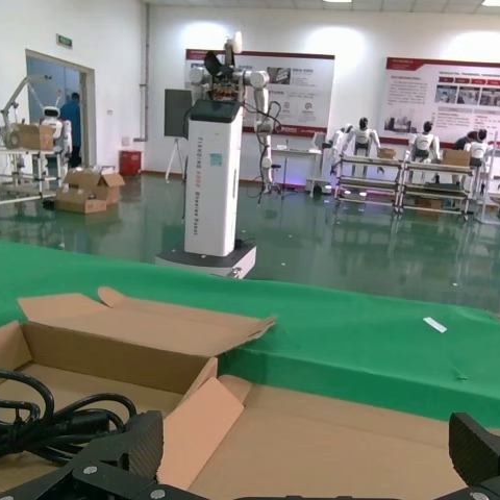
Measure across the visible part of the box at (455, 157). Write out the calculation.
Physical span ≈ 35.3 cm
Opposite edges: (442, 156), (469, 159)
Apparent span = sqrt((469 - 442)^2 + (159 - 156)^2) = 27 px
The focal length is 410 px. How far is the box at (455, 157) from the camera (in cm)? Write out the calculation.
Depth = focal length * physical span / apparent span = 410 * 35.3 / 27 = 536.0 cm
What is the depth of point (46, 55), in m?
5.332
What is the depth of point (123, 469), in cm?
11.6
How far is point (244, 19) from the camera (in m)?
6.275
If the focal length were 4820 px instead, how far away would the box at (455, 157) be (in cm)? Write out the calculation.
Depth = focal length * physical span / apparent span = 4820 * 35.3 / 27 = 6301.7 cm
